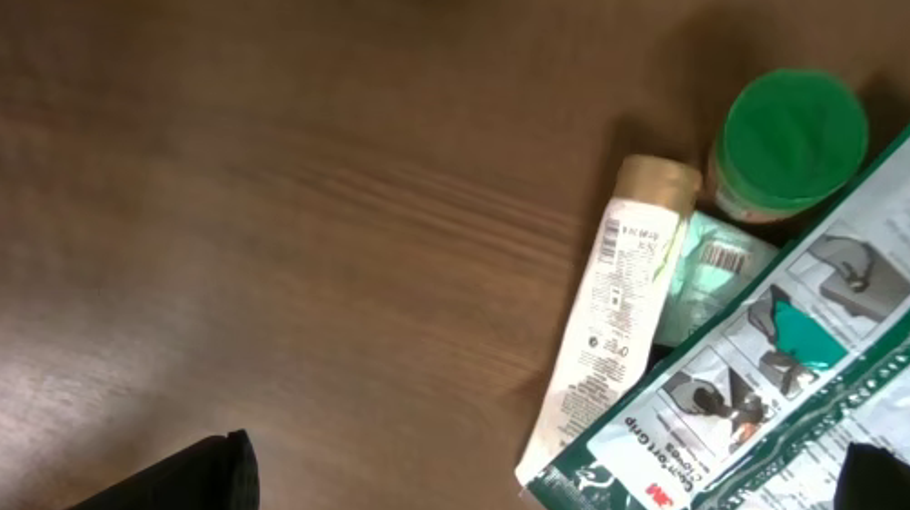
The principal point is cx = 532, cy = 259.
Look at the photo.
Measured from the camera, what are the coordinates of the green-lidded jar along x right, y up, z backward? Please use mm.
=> (124, 55, -283)
